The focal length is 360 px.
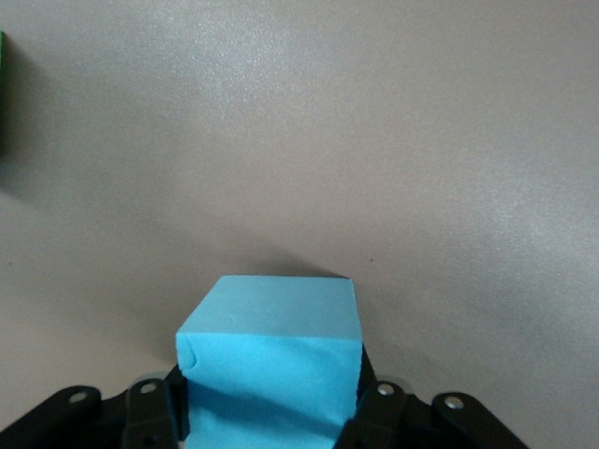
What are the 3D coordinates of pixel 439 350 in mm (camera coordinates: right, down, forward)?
(66, 59, 175)

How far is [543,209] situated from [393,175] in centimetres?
6.7

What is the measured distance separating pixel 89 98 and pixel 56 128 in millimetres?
23

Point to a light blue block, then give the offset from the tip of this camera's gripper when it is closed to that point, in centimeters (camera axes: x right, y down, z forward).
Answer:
[270,365], offset (0.0, -1.8, -4.8)

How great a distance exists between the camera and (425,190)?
0.161m

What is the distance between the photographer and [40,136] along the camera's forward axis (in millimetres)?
173

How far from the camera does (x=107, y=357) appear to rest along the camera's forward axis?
19.1cm

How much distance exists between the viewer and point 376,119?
158 millimetres

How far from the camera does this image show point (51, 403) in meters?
0.103

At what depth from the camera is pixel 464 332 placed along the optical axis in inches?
6.77

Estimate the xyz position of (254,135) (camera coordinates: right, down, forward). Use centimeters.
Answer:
(-2.2, -4.2, 16.4)

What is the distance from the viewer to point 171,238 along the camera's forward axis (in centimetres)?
17.6

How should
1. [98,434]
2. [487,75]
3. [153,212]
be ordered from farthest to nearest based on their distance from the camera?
[153,212] → [487,75] → [98,434]

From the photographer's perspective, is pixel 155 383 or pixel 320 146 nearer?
pixel 155 383

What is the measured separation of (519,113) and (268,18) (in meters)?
0.115

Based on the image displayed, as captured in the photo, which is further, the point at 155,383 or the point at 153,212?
the point at 153,212

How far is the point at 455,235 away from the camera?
0.164 meters

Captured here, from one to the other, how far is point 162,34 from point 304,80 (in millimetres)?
67
